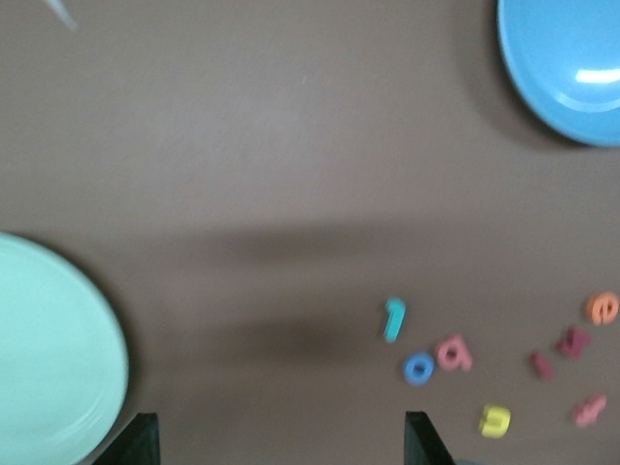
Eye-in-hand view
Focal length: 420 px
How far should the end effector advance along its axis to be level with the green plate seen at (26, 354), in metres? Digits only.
0.153
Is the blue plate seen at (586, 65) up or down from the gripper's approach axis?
up
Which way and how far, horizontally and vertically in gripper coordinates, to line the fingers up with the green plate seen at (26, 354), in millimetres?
208 to the left, then 22 down
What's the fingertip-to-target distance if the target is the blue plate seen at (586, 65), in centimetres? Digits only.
35.2
